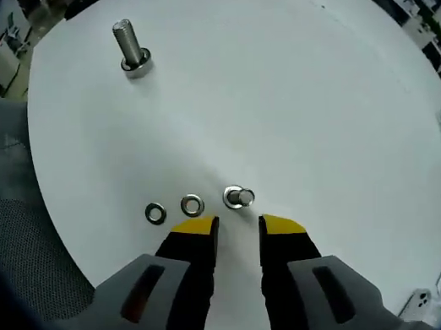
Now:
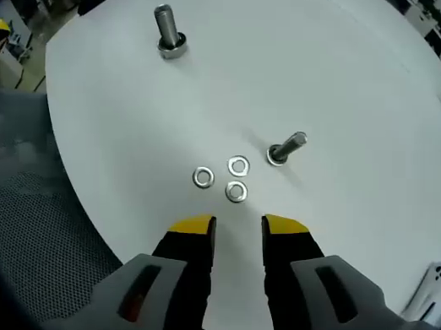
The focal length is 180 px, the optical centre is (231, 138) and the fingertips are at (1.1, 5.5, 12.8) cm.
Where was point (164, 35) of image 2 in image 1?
[126, 54]
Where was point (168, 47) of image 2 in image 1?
[132, 66]
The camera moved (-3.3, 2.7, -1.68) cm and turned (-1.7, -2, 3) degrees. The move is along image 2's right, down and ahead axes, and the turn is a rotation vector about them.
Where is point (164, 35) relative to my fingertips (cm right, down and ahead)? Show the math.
In image 1: (126, 54)
Lens distortion: too large to triangulate
Depth: about 16.6 cm
Right of the camera: about -7.5 cm
Down from the camera: about -11.4 cm
From the fingertips = (right, down, depth) - fingertips = (-7.5, -11.4, 16.6) - (1.1, 5.5, 12.8) = (-8.6, -16.9, 3.8) cm
Between the fingers? no
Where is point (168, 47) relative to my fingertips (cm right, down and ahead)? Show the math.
In image 1: (132, 66)
Lens distortion: too large to triangulate
Depth: about 17.9 cm
Right of the camera: about -7.3 cm
Down from the camera: about -10.5 cm
From the fingertips = (right, down, depth) - fingertips = (-7.3, -10.5, 17.9) - (1.1, 5.5, 12.8) = (-8.4, -16.0, 5.1) cm
Between the fingers? no
